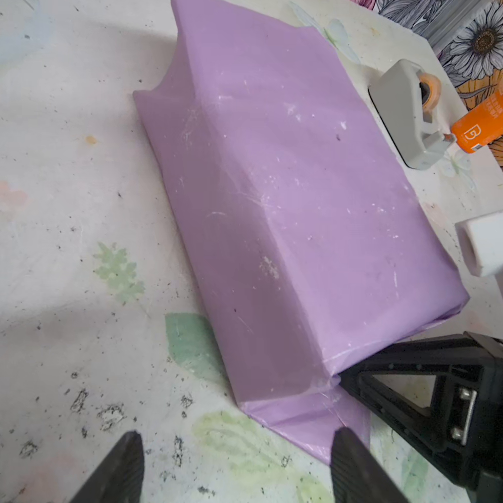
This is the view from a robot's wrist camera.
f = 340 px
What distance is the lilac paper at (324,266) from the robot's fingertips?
8.6 cm
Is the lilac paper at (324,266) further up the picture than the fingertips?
yes
